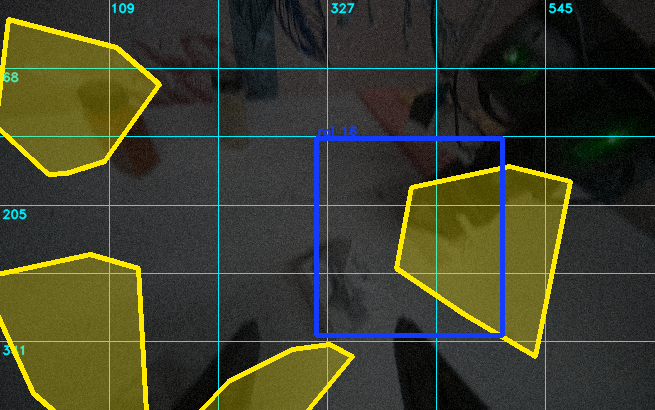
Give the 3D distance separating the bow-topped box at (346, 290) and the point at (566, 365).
265 millimeters.

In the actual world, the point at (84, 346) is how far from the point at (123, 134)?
213 millimeters.

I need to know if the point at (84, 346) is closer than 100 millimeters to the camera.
No.

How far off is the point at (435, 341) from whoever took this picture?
248 millimeters.

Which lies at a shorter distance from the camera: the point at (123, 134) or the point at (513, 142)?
The point at (513, 142).

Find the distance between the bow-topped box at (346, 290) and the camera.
221 millimeters.

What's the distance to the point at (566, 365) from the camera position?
254 millimeters.

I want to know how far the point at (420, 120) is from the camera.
272 millimeters.

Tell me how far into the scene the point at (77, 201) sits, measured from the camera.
285 millimeters.

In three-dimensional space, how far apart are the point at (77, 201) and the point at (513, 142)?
487 millimeters.

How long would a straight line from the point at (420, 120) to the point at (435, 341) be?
233 millimeters.

